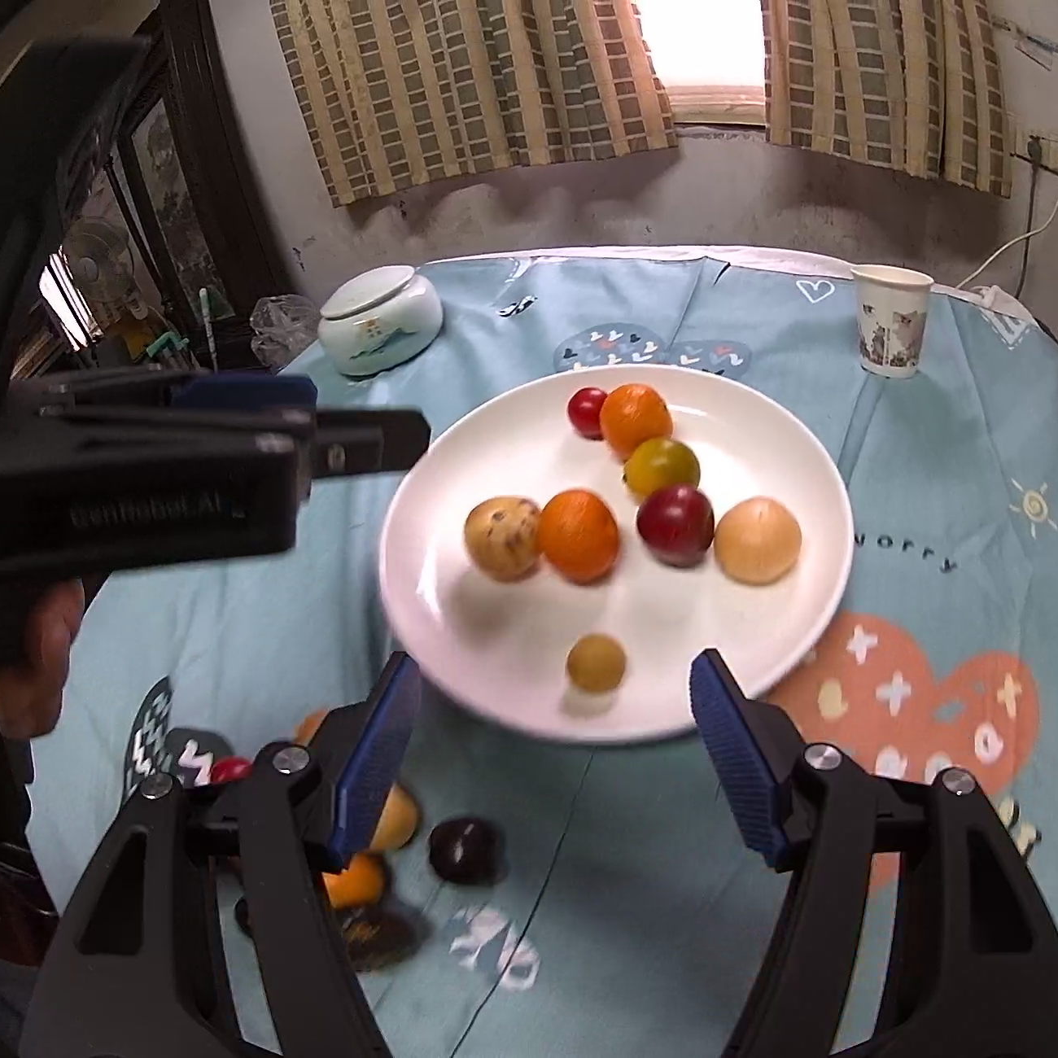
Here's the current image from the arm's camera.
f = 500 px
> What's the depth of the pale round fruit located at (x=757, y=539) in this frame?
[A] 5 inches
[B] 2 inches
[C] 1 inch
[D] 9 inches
D
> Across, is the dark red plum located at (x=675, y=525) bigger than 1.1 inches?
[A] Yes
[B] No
A
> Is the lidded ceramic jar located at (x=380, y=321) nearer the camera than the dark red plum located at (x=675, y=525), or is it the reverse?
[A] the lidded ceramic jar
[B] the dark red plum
B
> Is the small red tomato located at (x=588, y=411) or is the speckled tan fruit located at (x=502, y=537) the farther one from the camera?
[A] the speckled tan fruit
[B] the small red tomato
B
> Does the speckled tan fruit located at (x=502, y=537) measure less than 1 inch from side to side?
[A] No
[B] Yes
A
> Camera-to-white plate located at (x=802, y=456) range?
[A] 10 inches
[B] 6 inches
A
